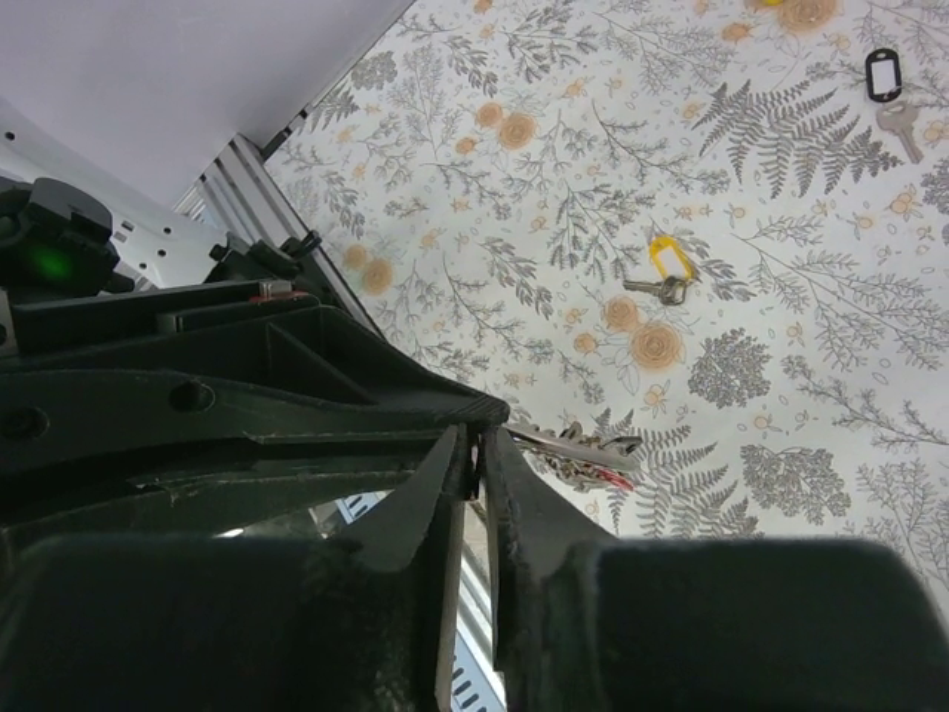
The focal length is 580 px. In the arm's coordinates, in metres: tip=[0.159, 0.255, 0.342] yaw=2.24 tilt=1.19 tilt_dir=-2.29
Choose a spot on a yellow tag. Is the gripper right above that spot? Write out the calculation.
Yellow tag: at (663, 244)
Where the gripper would land: (487, 438)
Error right in the image ≈ 0.019 m
Error up in the image ≈ 0.205 m
Image right, in the arm's axes = (cos(yaw), sin(yaw)) = (cos(2.24), sin(2.24)) = (-0.620, 0.784)
Image up, in the arm's axes = (-sin(yaw), cos(yaw)) = (-0.784, -0.620)
Move = error right × image right + error up × image up = 0.019 × (-0.620, 0.784) + 0.205 × (-0.784, -0.620) = (-0.172, -0.112) m
Goal = tip + move = (0.159, 0.255) + (-0.172, -0.112) = (-0.013, 0.143) m
Distance to move = √((-0.172)² + (-0.112)²) = 0.205 m
Lined up (within 0.02 m)? 0.205 ≥ 0.02, so no
